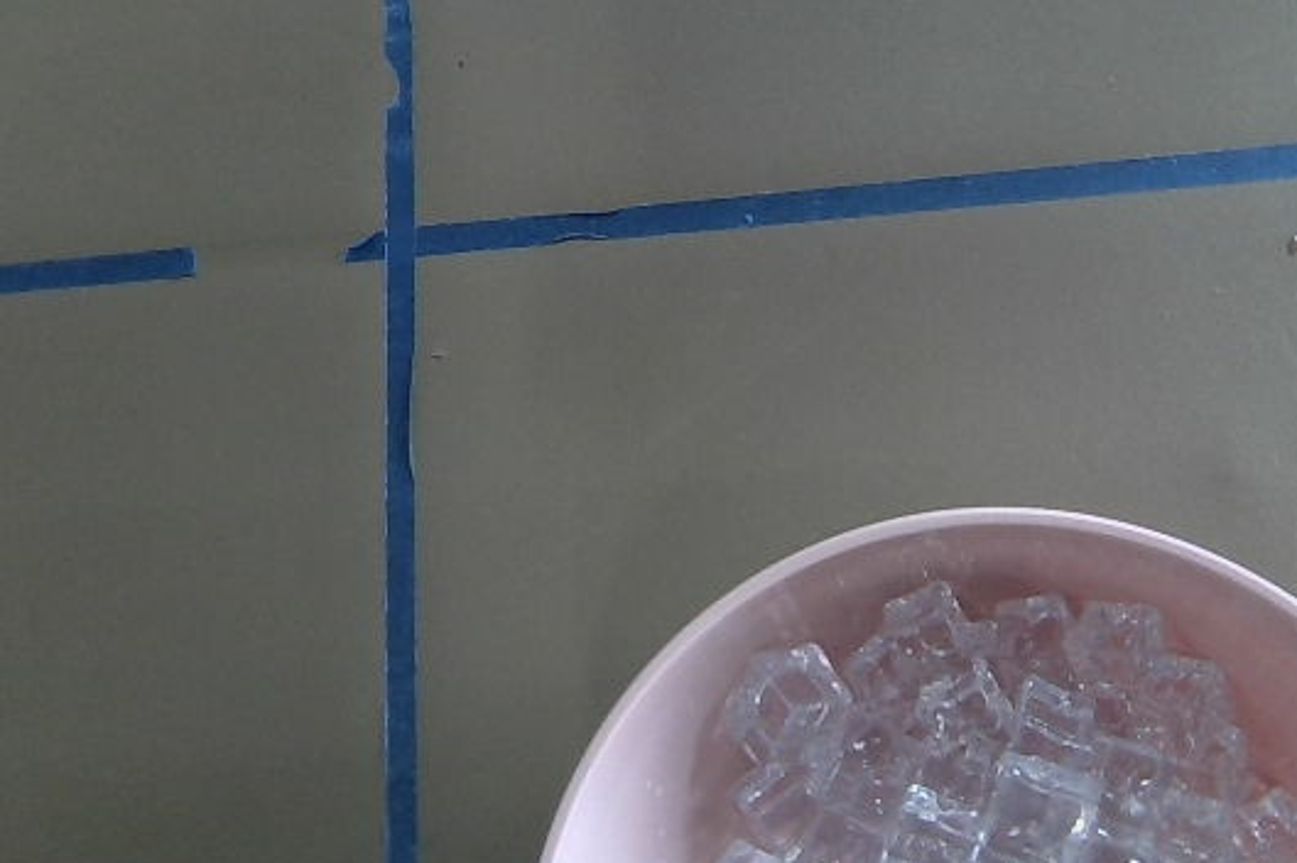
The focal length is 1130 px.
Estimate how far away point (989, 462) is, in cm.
33.5
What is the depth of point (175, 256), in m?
0.378
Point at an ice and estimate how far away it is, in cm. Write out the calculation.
Pixel: (788, 702)
Edge pixels: (734, 734), (832, 669)
Apparent size = sqrt((832 - 734)^2 + (734 - 669)^2) = 118 px
Actual size ≈ 3.0 cm
Distance = focal length * actual size / apparent size = 1130 * 3.0 / 118 = 28.7 cm
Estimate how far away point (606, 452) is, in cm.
35.1
